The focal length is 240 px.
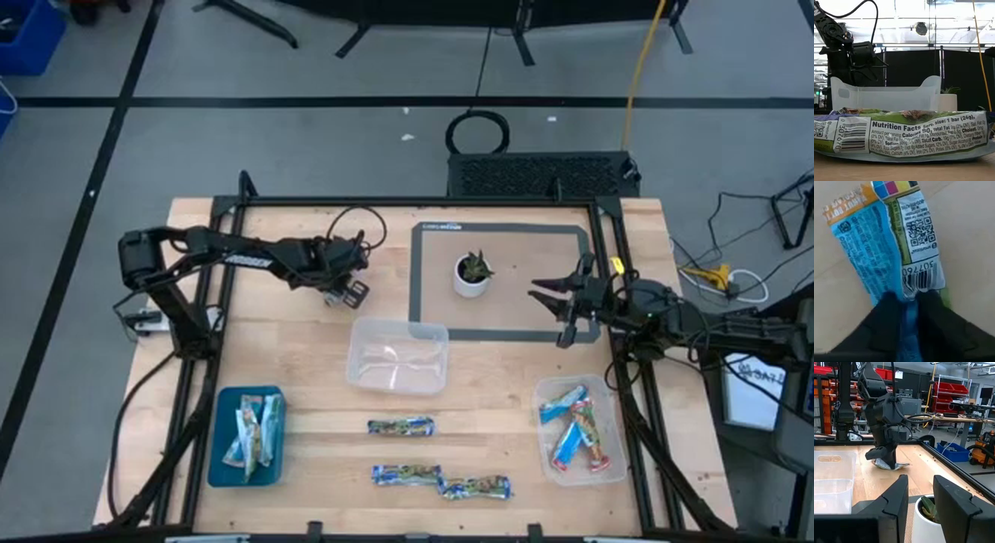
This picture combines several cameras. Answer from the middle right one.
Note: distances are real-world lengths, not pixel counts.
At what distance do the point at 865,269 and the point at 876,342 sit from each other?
39mm

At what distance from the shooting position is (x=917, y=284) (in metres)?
0.093

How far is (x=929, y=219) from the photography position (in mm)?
90

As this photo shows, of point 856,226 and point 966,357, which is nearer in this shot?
point 966,357

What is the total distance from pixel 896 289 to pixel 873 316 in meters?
0.019

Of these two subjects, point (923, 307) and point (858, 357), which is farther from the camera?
point (923, 307)

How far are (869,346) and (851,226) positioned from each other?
49 millimetres

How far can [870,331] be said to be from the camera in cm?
6.9

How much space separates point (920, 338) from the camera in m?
0.098

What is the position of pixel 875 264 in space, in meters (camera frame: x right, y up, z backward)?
(-0.012, 0.003, -0.095)

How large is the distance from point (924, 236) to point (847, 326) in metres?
0.069

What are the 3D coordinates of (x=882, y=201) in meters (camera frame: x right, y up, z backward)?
(-0.008, 0.026, -0.090)

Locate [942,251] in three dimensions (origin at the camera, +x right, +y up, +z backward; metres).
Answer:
(0.019, 0.011, -0.127)

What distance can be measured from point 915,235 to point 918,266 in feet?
0.039

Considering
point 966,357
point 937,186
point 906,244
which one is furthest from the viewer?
point 937,186

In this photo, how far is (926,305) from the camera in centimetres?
9.3

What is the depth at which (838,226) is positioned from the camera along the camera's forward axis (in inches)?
3.67

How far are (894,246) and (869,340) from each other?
3.9 cm

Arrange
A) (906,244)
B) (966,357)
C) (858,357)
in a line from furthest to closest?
1. (906,244)
2. (966,357)
3. (858,357)

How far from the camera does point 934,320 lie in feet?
0.263

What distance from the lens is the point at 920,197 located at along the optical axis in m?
0.089

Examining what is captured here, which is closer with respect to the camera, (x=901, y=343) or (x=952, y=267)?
(x=901, y=343)

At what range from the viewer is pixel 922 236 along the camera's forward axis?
0.297 ft
